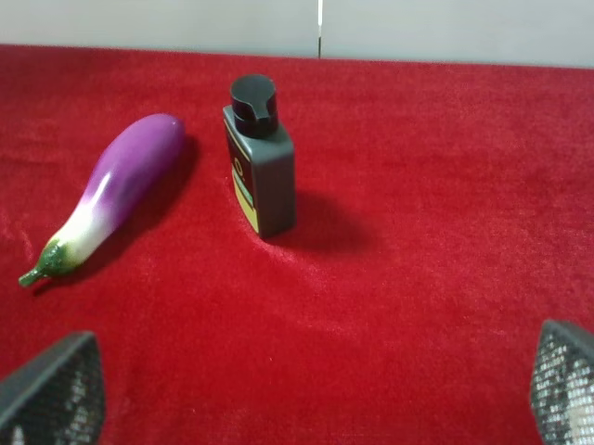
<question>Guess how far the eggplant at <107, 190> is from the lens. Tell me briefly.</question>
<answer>About 17 in.</answer>
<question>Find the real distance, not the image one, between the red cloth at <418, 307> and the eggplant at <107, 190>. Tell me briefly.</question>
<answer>Roughly 10 in.</answer>
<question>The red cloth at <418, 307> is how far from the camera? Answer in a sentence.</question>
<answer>It's 16 in away.</answer>
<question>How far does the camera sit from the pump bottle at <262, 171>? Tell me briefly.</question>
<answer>15 in from the camera.</answer>
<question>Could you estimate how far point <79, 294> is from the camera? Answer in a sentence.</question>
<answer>I'd say 17 in.</answer>
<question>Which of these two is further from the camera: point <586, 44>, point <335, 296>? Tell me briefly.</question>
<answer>Probably point <586, 44>.</answer>
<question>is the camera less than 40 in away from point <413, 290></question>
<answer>Yep</answer>
